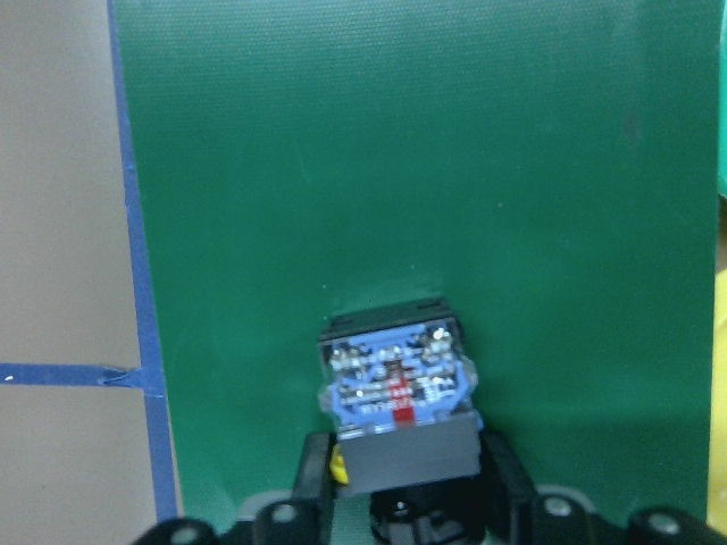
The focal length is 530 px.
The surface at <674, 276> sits 13 centimetres from the camera.
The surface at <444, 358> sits 14 centimetres from the camera.
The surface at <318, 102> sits 14 centimetres from the camera.
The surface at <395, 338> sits 14 centimetres from the camera.
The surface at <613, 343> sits 14 centimetres from the camera.
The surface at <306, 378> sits 15 centimetres from the camera.
